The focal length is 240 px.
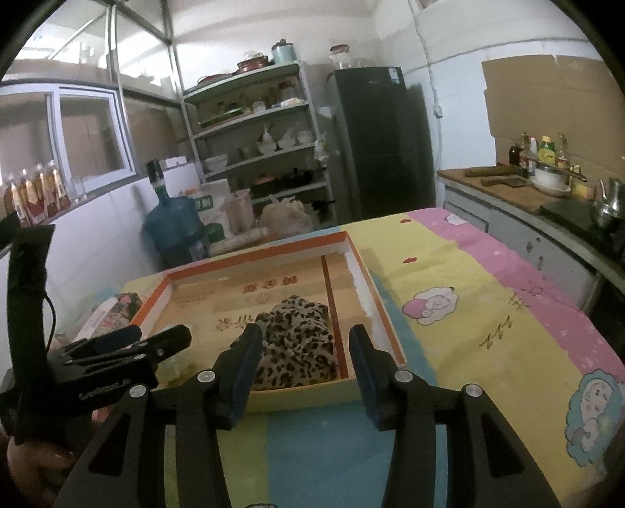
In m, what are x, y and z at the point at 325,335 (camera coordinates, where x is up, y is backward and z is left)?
(-0.053, -0.181, -0.013)

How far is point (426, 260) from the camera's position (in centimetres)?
27.5

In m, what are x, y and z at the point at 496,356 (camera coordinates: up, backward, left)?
(-0.072, -0.139, -0.151)

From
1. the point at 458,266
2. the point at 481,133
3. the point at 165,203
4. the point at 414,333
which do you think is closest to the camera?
the point at 414,333

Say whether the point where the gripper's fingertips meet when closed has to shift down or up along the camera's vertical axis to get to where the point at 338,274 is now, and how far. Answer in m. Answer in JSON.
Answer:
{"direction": "up", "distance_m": 0.027}

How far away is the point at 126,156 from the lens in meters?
0.905

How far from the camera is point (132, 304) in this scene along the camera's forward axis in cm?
26.9

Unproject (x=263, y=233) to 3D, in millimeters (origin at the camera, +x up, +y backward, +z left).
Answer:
(142, -1007, 190)

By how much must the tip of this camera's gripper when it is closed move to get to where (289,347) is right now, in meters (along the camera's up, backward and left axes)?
(-0.026, -0.051, 0.016)

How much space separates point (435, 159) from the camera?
64.79 inches

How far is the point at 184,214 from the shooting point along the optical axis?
929 mm

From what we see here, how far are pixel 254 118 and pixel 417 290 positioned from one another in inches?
75.27

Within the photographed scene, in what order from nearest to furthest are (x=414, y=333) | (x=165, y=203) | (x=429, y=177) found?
(x=414, y=333)
(x=165, y=203)
(x=429, y=177)

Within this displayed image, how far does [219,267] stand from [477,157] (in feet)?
5.403

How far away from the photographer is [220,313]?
0.906 feet

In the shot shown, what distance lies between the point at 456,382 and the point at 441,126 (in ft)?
6.318

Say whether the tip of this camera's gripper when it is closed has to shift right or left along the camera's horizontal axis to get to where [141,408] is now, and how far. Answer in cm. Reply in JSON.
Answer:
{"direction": "left", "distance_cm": 5.5}

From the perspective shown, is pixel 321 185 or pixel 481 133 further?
pixel 321 185

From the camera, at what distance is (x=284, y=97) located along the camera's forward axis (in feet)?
5.619

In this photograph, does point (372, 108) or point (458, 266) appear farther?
point (372, 108)

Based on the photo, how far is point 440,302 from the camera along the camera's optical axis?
0.692ft

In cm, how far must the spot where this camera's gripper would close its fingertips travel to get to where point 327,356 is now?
5.0

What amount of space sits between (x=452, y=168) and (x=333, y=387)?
191.0 centimetres

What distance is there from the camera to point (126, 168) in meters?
0.914

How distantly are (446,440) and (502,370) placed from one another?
2.89 inches

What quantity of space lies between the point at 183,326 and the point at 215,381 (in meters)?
0.111

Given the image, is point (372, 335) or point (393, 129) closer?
point (372, 335)
